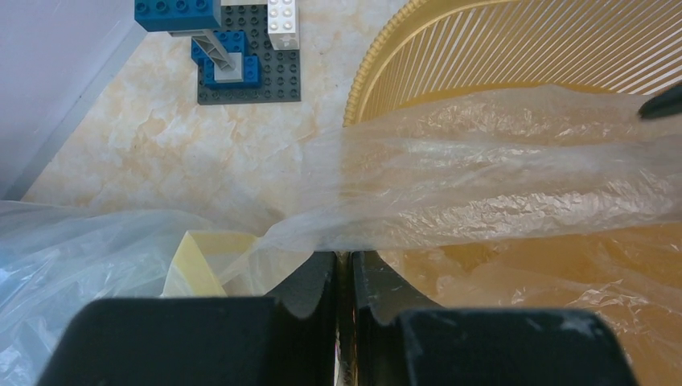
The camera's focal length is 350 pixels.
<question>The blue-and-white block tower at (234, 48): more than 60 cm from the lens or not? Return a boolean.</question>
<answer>False</answer>
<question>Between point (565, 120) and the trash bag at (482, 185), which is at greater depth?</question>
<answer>Point (565, 120).</answer>
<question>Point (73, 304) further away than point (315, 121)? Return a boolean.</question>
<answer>False</answer>
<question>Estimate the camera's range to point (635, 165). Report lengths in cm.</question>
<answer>11.4 cm.</answer>
